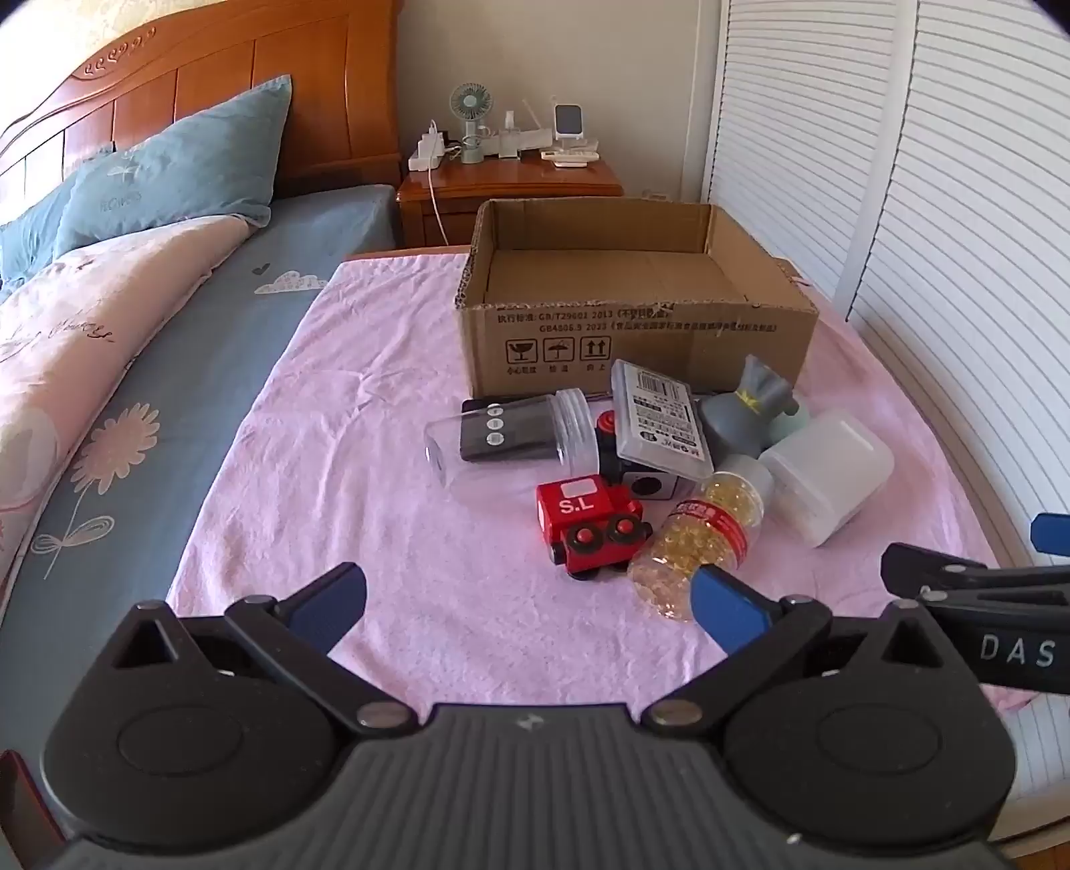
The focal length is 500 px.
Query: Considering only width, is the red toy train seen at 592,524 too wide to pass between fingers opened to 10 centimetres? Return a boolean.
Result: false
Query: quick one: does the red toy train seen at 592,524 move right or left to get to the pink cloth seen at 325,478?
Result: left
